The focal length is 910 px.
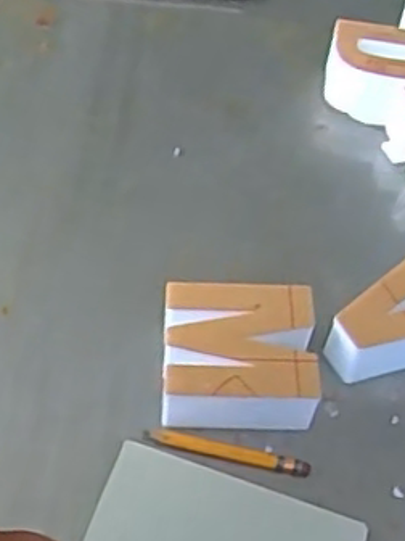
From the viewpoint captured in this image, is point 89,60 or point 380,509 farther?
point 89,60

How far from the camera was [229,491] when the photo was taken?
493 millimetres

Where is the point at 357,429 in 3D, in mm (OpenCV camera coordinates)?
(88, 90, 524)

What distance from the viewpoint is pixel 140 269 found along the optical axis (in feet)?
1.880

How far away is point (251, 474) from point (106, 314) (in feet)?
0.425

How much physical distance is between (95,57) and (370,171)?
223 millimetres

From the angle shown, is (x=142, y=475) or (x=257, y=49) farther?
(x=257, y=49)

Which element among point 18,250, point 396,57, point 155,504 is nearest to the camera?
point 155,504

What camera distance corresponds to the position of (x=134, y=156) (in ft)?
2.062

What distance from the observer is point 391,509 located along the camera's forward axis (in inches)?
19.54

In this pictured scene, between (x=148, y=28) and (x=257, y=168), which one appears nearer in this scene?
(x=257, y=168)

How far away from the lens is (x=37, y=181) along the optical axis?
615mm

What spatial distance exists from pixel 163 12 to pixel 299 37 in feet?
0.359

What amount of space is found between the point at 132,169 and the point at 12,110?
101 millimetres

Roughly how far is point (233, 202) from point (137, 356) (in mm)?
140

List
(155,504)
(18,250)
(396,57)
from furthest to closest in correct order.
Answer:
(396,57)
(18,250)
(155,504)

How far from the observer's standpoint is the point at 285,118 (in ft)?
2.176

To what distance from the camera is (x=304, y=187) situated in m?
0.626

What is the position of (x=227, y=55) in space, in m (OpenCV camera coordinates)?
(0.019, -0.166, 0.696)

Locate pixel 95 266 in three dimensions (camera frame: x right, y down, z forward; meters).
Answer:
(-0.069, -0.003, 0.579)

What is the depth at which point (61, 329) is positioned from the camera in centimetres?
54.6

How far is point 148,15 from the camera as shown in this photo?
2.318 feet

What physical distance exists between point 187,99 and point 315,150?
0.330 feet
